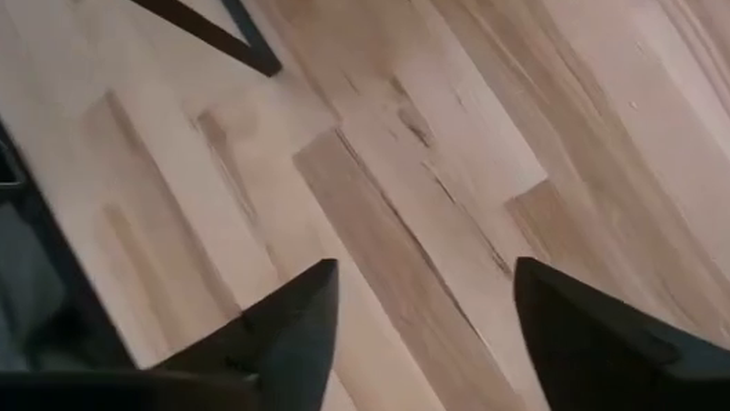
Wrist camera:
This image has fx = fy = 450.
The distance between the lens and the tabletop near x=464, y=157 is 28.2 cm.
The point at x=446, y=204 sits 28.4 cm from the camera.
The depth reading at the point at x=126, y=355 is 34.7 cm.
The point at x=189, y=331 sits 33.3 cm from the camera.
